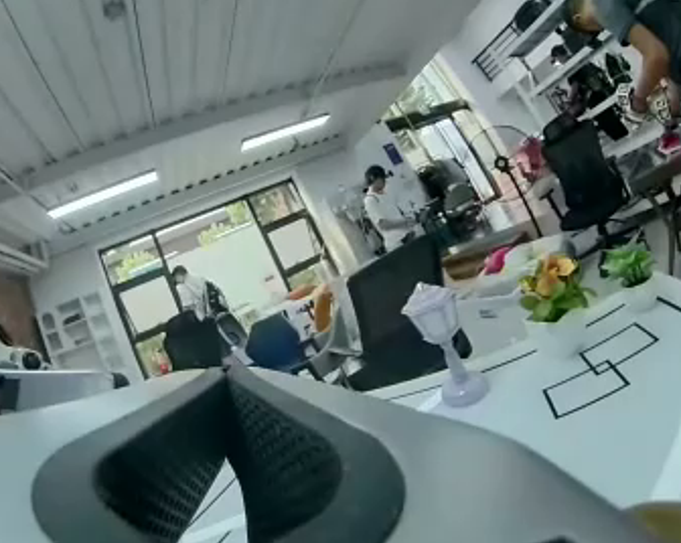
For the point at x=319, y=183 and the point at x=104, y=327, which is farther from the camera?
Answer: point at x=319, y=183
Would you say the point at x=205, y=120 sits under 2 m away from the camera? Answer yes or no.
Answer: no
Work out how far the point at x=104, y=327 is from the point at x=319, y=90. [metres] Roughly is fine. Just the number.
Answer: 4.0
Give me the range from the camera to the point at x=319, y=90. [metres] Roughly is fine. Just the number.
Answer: 3.2
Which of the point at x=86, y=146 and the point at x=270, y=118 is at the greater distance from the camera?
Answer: point at x=270, y=118
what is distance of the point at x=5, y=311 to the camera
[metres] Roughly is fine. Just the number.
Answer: 2.1
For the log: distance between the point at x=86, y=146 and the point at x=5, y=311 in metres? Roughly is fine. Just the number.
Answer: 2.3
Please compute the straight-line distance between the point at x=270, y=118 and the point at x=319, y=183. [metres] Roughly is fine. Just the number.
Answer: 1.6
